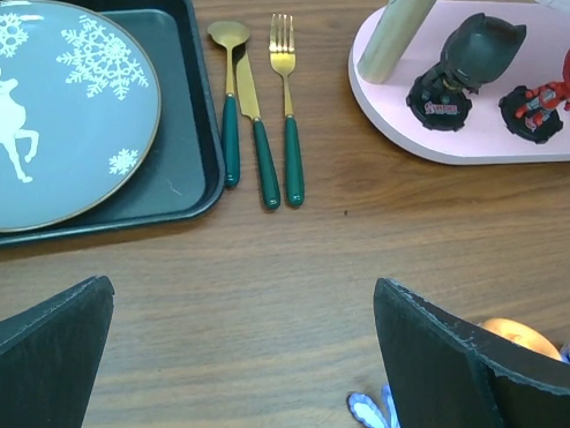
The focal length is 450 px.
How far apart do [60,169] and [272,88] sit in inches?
7.71

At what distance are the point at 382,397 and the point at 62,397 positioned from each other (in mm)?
260

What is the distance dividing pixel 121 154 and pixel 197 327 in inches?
5.66

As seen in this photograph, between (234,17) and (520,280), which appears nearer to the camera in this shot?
(520,280)

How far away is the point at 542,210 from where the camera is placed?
16.37 inches

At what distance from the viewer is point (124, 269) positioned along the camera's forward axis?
0.33 meters

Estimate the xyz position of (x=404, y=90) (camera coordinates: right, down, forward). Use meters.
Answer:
(0.105, -0.109, 0.400)

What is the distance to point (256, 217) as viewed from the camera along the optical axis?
0.36m

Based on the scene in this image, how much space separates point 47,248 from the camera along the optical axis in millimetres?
324

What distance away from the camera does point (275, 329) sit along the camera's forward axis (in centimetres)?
33.3

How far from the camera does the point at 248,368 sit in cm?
31.8

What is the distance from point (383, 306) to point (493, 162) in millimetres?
314

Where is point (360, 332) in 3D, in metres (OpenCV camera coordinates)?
(0.057, 0.090, 0.343)

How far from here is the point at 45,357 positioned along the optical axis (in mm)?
99

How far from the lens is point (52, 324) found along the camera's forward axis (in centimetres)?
10.3

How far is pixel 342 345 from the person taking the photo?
33.7 cm

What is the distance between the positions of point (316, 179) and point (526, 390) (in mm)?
325

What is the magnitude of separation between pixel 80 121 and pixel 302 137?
18.6 centimetres

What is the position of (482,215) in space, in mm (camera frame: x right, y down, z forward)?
(174, 1, 402)

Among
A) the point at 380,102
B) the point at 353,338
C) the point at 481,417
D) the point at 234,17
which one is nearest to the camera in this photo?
the point at 481,417

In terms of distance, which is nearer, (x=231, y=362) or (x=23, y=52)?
(x=231, y=362)

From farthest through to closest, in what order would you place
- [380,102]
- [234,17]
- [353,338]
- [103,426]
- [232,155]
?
[234,17] > [380,102] > [232,155] > [353,338] > [103,426]

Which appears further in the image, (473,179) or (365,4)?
(365,4)
